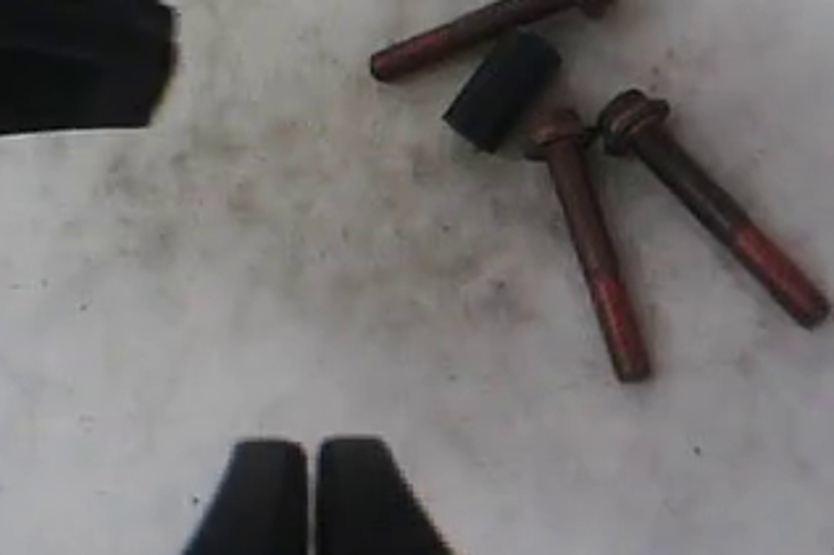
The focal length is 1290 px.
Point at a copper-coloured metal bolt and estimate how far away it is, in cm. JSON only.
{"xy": [632, 124], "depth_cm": 33.8}
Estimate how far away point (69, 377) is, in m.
0.409
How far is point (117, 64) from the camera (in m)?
0.232
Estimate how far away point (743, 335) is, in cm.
32.5
